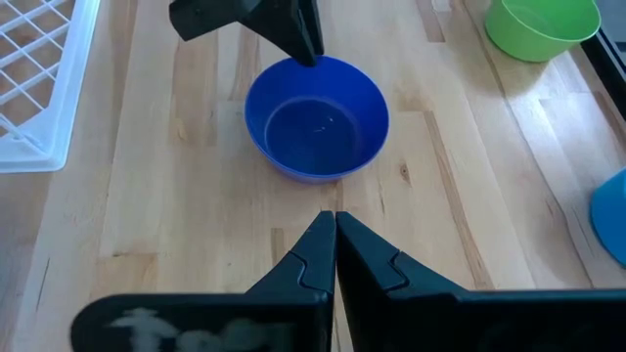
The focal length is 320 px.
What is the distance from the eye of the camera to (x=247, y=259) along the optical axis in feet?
0.82

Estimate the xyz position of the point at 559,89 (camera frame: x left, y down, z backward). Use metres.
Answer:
(-0.288, -0.098, -0.365)

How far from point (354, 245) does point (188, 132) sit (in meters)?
0.25

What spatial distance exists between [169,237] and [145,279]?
0.113 ft

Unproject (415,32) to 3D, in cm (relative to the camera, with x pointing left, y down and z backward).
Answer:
(-12.4, -16.8, -37.7)

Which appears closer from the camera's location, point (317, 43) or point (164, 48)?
point (317, 43)

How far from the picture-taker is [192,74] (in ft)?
1.04

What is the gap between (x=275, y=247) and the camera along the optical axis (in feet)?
0.84

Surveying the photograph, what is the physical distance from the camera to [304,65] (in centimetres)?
27.5

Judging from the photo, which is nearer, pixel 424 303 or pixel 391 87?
pixel 424 303

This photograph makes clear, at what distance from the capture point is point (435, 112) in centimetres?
33.1

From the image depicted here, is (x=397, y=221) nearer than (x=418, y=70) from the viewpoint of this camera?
Yes

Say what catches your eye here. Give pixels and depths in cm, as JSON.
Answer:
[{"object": "purple bowl", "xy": [317, 116], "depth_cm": 30.6}]

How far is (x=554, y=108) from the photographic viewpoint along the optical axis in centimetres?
35.3

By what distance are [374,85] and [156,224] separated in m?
0.21

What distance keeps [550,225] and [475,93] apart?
0.15 meters

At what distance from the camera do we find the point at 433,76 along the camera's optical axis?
35.2 centimetres

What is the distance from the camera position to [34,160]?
0.823ft
